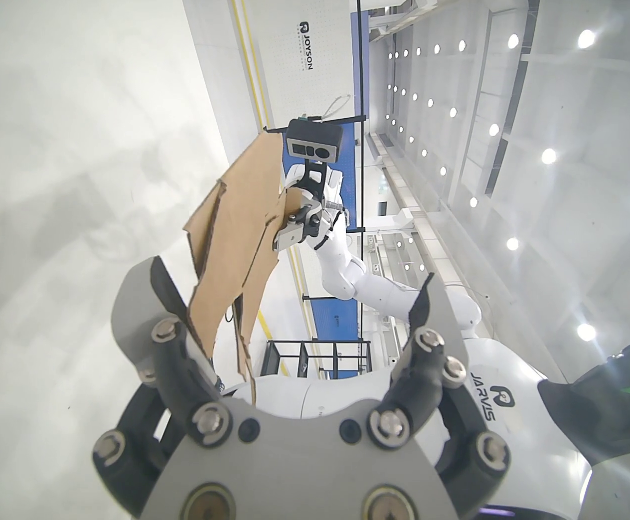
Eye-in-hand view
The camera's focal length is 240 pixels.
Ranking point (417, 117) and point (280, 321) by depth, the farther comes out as point (417, 117).
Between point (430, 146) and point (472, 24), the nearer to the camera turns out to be point (472, 24).
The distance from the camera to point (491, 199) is 4.5 m.
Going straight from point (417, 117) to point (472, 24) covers 2.3 m.
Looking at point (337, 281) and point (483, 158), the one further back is point (483, 158).
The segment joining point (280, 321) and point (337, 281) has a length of 2.6 m.
